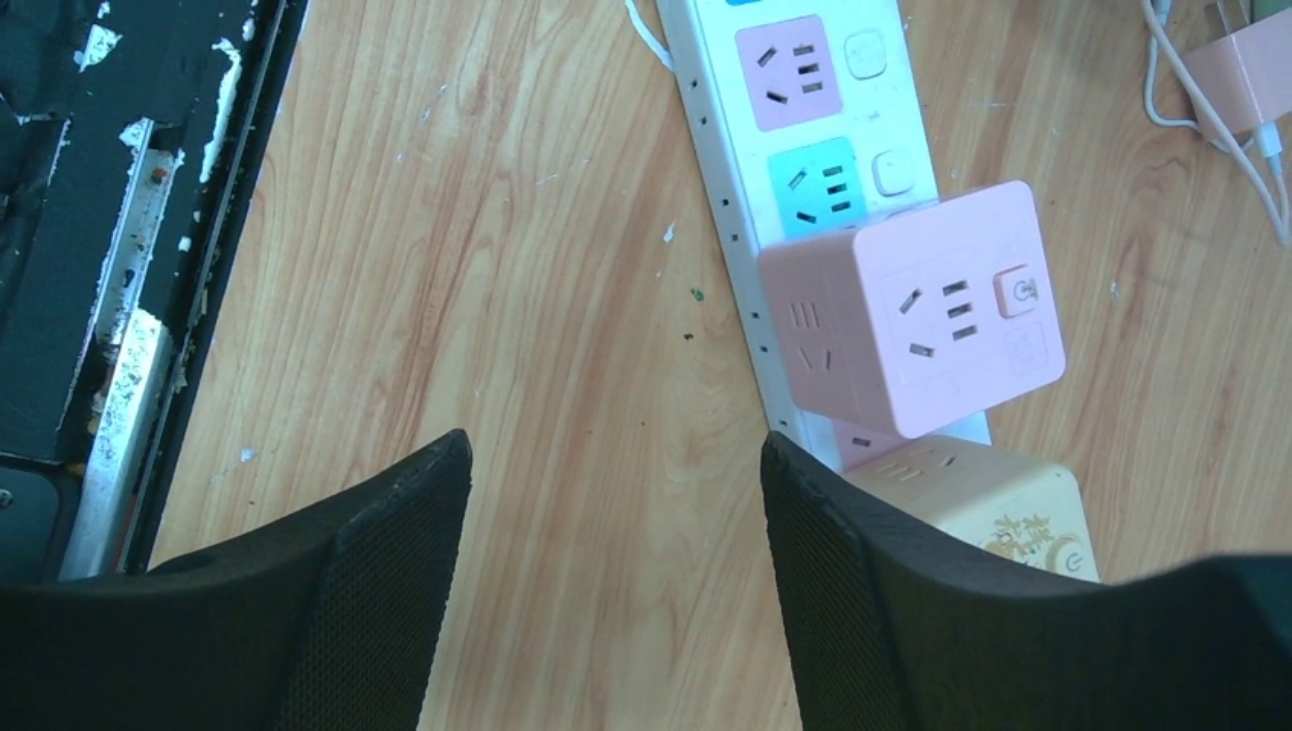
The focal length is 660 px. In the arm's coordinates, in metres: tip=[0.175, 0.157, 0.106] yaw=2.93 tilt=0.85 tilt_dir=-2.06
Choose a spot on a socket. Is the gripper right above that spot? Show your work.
Socket: pixel (782, 49)
Going straight down, the gripper lands at: (546, 399)
Error right in the picture ≈ 0.074 m
Error up in the picture ≈ 0.120 m
Picture right, in the arm's axes = (cos(yaw), sin(yaw)) = (cos(2.93), sin(2.93)) = (-0.978, 0.210)
Picture up, in the arm's axes = (-sin(yaw), cos(yaw)) = (-0.210, -0.978)
Move = error right * picture right + error up * picture up = 0.074 * (-0.978, 0.210) + 0.120 * (-0.210, -0.978) = (-0.098, -0.102) m
Goal = tip + move = (0.175, 0.157) + (-0.098, -0.102) = (0.077, 0.055) m
Length of the move = sqrt((-0.098)^2 + (-0.102)^2) = 0.141 m
Lined up (within 0.02 m)? 0.141 >= 0.02, so no
